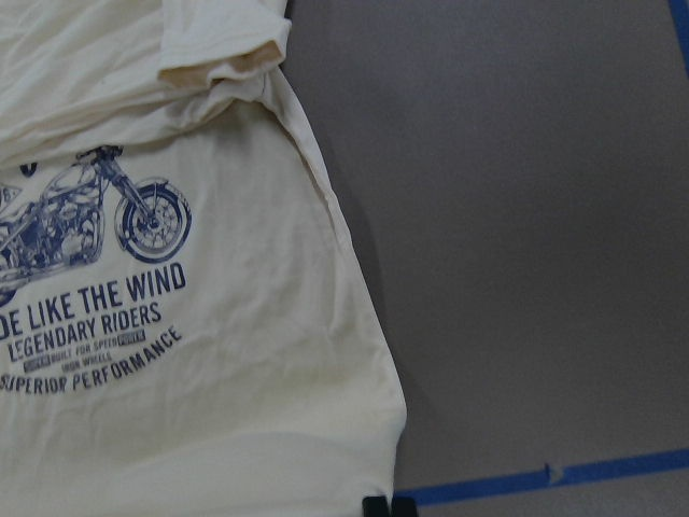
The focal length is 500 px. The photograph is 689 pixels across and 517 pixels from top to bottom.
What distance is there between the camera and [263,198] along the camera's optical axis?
12.17 inches

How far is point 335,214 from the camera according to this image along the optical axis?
0.995 feet

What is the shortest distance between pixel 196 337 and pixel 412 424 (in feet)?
0.459

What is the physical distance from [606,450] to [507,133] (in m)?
0.186

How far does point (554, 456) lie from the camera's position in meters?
0.272

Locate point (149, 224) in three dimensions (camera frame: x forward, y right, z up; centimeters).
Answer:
(31.8, -12.6, 2.1)

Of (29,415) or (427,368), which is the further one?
(29,415)

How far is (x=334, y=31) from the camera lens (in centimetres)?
31.6

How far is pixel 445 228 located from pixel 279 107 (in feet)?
0.424

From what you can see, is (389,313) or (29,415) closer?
(389,313)

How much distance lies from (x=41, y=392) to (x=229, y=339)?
5.28 inches

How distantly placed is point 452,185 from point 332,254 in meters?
0.083

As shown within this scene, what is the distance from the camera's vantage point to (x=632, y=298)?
27.5 centimetres

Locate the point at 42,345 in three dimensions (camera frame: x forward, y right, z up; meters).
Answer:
(0.323, -0.197, -0.057)

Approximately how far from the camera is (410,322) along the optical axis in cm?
29.1

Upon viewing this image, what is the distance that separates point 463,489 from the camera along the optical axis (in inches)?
10.91

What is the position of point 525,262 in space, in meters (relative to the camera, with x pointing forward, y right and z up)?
(0.285, 0.103, -0.003)

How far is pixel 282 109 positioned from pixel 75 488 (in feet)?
0.897

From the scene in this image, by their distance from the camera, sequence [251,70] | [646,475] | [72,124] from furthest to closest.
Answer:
[72,124]
[251,70]
[646,475]

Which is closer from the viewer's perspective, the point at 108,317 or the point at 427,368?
the point at 427,368

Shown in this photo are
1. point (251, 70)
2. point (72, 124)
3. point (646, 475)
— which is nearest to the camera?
point (646, 475)

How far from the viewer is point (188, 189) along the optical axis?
31.7 cm

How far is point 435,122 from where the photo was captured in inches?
11.86
